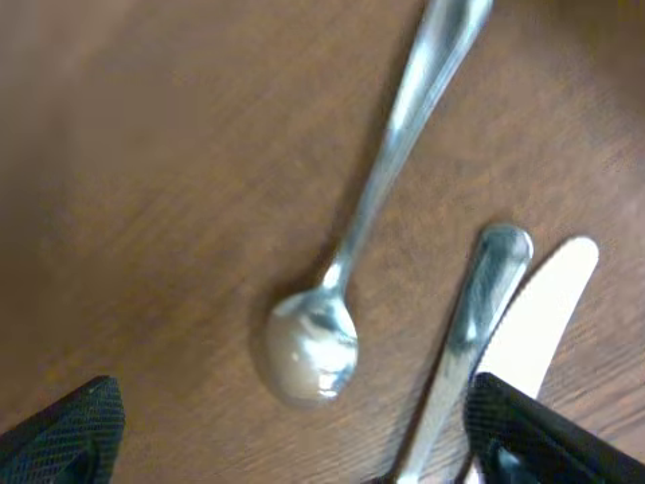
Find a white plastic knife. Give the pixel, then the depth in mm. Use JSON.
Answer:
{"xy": [540, 316], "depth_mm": 166}

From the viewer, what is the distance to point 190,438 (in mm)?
223

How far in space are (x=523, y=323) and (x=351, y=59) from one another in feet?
0.396

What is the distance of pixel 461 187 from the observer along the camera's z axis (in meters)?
0.169

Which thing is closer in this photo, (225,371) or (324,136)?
(324,136)

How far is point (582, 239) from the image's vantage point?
16.0 centimetres

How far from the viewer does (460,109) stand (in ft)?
0.539

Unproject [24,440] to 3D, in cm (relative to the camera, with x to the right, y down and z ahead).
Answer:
(-4.4, 3.0, 6.2)

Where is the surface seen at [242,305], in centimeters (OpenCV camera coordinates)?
(-3.7, 3.0, 20.2)

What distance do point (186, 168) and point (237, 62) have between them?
52mm

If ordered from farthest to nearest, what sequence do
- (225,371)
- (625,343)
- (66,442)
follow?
1. (225,371)
2. (625,343)
3. (66,442)

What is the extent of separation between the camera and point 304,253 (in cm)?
19.0

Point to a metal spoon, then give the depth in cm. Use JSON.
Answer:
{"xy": [317, 344], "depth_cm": 18.9}

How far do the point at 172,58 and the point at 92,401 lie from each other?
0.160 metres

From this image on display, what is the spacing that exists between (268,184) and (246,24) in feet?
0.219

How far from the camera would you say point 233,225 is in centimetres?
19.7

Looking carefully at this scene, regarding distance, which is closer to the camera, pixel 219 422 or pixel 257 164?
pixel 257 164

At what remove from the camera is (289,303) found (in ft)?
0.630

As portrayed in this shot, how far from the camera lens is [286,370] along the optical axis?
0.650 feet
